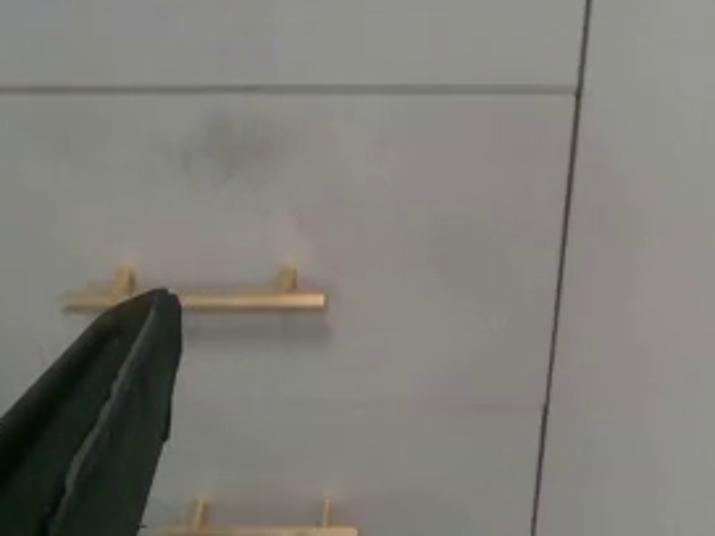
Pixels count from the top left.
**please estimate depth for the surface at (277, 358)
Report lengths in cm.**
56.7 centimetres.

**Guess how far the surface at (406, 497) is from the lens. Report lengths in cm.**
66.2 centimetres.

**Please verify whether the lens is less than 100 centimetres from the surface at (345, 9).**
Yes.

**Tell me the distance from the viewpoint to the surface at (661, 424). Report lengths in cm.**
58.4 centimetres.

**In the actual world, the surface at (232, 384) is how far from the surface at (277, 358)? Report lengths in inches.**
1.6 inches.

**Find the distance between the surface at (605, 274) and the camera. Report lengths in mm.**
500 millimetres.

